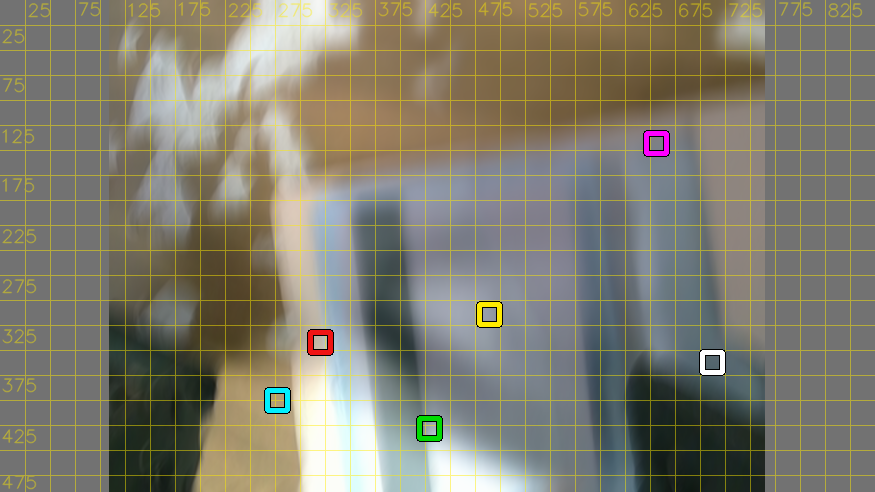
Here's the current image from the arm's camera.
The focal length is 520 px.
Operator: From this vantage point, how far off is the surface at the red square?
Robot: 13.8 centimetres.
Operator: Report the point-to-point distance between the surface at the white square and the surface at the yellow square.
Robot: 4.4 centimetres.
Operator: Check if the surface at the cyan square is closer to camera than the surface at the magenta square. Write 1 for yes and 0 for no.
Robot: 0
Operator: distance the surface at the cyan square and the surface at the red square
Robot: 2.6 centimetres.
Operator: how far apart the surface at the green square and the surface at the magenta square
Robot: 8.0 centimetres.
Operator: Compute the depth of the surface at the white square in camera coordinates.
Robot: 10.0 centimetres.
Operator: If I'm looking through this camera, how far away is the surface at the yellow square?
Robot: 11.4 centimetres.
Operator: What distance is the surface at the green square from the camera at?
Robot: 12.3 centimetres.
